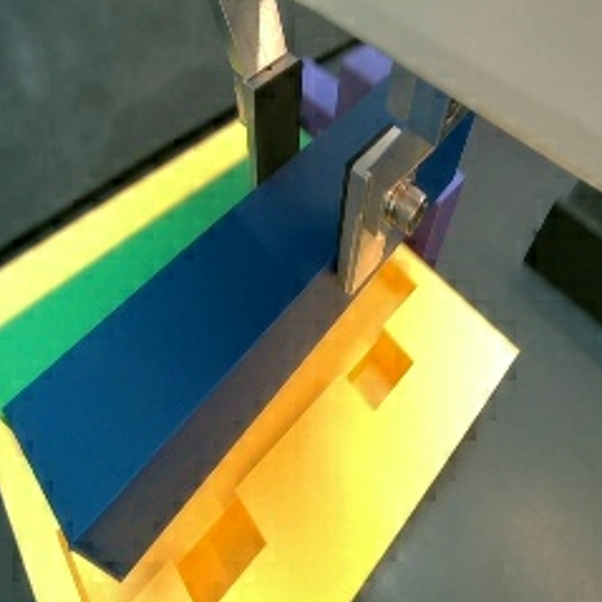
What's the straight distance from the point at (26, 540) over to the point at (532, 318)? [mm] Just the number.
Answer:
325
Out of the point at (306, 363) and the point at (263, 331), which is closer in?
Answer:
point at (263, 331)
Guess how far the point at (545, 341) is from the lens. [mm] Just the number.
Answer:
287
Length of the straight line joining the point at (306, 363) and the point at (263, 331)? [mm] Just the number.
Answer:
105
